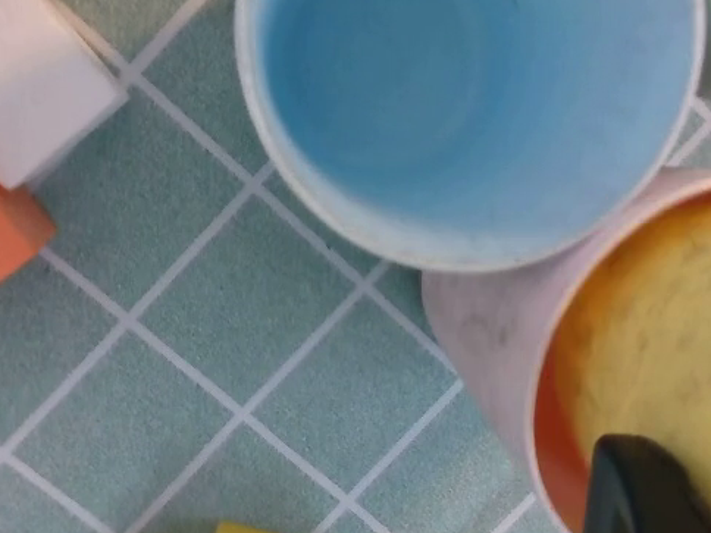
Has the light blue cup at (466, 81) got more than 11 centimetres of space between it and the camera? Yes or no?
yes

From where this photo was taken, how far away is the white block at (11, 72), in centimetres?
I'd say 18.9 centimetres.

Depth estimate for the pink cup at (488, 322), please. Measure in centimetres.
That's 16.8 centimetres.

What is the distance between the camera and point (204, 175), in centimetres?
I'd say 22.9 centimetres.

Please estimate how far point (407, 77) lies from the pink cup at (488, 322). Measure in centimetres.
Around 8.6 centimetres, point to point.

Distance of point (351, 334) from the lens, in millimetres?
242 millimetres, roughly.

